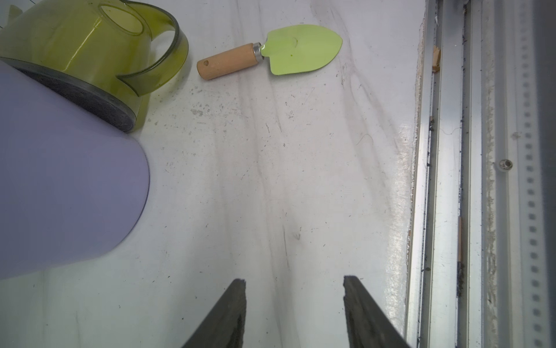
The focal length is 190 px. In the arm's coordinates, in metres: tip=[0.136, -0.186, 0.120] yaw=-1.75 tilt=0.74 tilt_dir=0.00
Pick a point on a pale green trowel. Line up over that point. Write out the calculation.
Pale green trowel: at (300, 50)
Going straight down, the gripper lands at: (303, 256)
Gap right in the picture ≈ 0.003 m
Gap up in the picture ≈ 0.224 m
Picture right, in the arm's axes = (cos(yaw), sin(yaw)) = (cos(-1.75), sin(-1.75)) = (-0.178, -0.984)
Picture up, in the arm's axes = (-sin(yaw), cos(yaw)) = (0.984, -0.178)
Move = gap right × picture right + gap up × picture up = 0.003 × (-0.178, -0.984) + 0.224 × (0.984, -0.178) = (0.220, -0.043) m
Target = tip + move = (0.136, -0.186) + (0.220, -0.043) = (0.356, -0.229) m
Distance to move = √(0.220² + (-0.043)²) = 0.224 m
Lined up before the move (within 0.02 m)? 0.224 ≥ 0.02, so no
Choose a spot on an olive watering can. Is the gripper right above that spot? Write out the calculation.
Olive watering can: at (76, 45)
Going straight down, the gripper lands at: (303, 256)
Gap right in the picture ≈ -0.207 m
Gap up in the picture ≈ 0.186 m
Picture right, in the arm's axes = (cos(yaw), sin(yaw)) = (cos(-1.75), sin(-1.75)) = (-0.178, -0.984)
Picture up, in the arm's axes = (-sin(yaw), cos(yaw)) = (0.984, -0.178)
Move = gap right × picture right + gap up × picture up = -0.207 × (-0.178, -0.984) + 0.186 × (0.984, -0.178) = (0.220, 0.171) m
Target = tip + move = (0.136, -0.186) + (0.220, 0.171) = (0.356, -0.015) m
Distance to move = √(0.220² + 0.171²) = 0.279 m
Lined up (within 0.02 m)? 0.279 ≥ 0.02, so no
